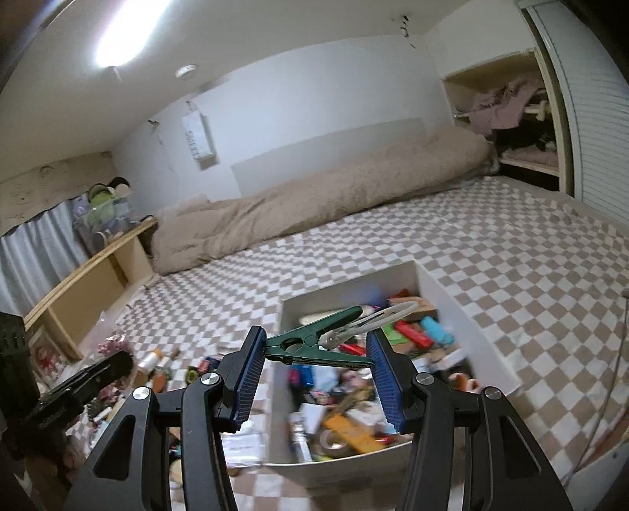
The green clothespin at <314, 344>: more than 20 centimetres from the lens or not? Return a boolean.
false
Taking pixel <279, 376> as the reference, how far behind it is pixel <435, 149> in depth? A rough figure will do.
69 centimetres
Report the depth value at pixel <427, 140>. A rough figure will do.
107 centimetres
Judging from the image, how far is pixel <495, 307> from the green clothespin at <314, 344>? A rough figure will do.
43 centimetres
